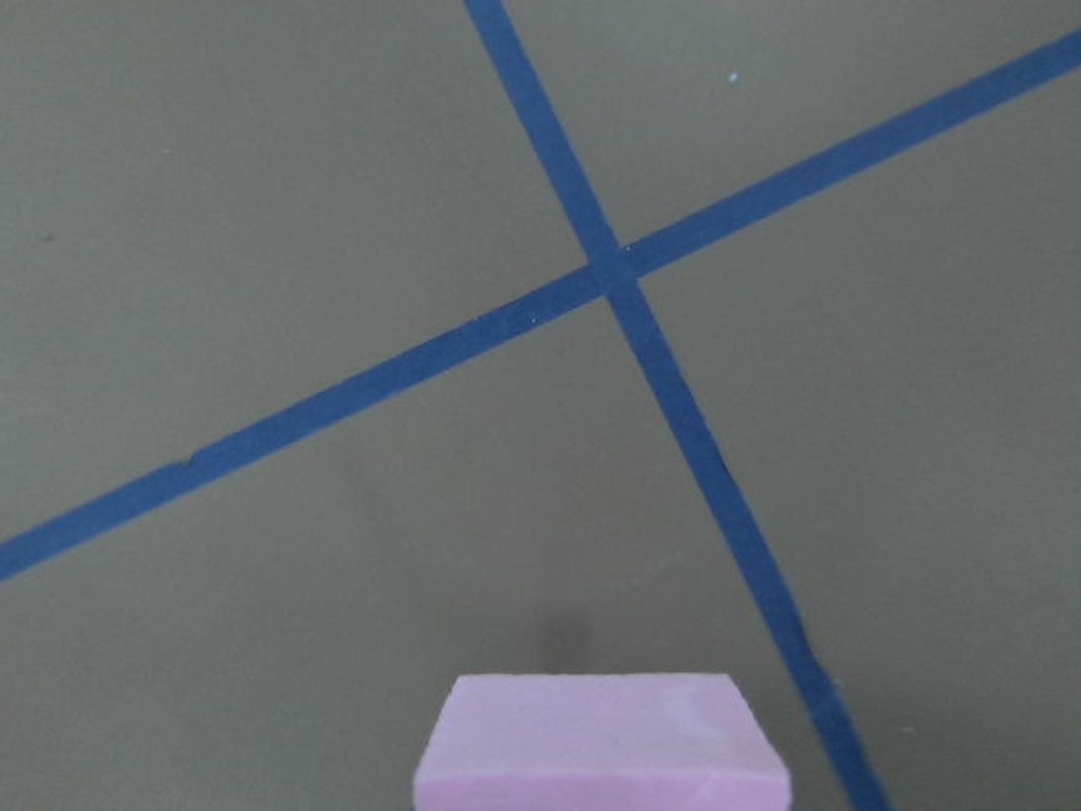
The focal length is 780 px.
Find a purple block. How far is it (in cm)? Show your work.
Position in the image: (666, 742)
Opposite edges: (429, 742), (767, 742)
Span in the image = 767 - 429 = 338 px
Physical span ≈ 6.5 cm
Distance = focal length × physical span / span in the image = 780 × 6.5 / 338 = 15.0 cm
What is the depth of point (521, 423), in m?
0.23
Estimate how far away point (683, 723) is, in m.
0.16
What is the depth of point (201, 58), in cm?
23.2
